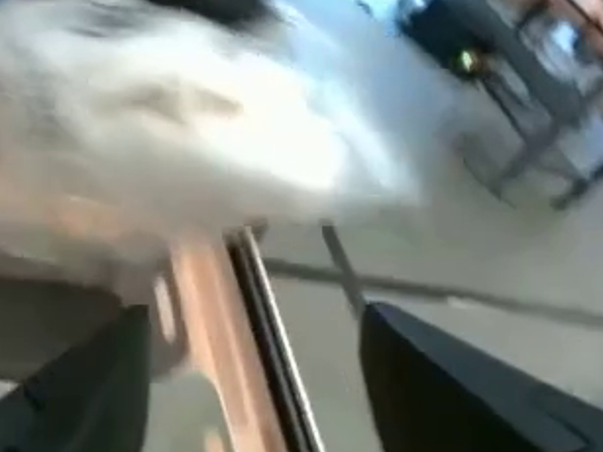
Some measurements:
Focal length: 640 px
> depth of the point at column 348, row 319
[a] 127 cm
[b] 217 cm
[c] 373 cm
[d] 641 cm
[b]
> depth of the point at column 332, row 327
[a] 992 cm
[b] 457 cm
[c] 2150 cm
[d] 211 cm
[d]
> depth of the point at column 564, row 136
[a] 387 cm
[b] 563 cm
[a]
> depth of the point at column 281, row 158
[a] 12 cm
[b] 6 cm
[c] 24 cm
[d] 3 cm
[a]
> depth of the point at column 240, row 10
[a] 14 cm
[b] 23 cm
[a]
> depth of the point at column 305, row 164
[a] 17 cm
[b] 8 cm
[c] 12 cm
[c]
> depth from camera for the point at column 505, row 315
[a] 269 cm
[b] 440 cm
[a]
